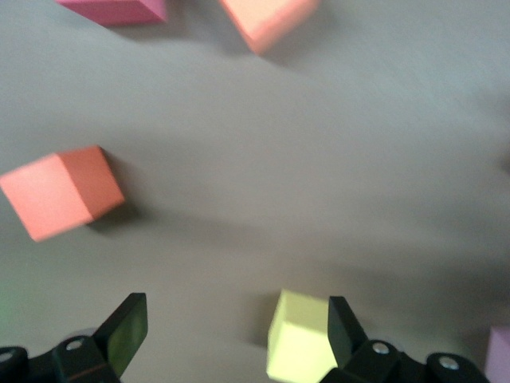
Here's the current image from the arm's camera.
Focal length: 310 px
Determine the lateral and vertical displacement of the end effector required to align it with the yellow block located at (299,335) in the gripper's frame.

Right by 4.7 centimetres, down by 6.9 centimetres.

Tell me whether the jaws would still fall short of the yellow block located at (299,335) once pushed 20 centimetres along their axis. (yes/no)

No.

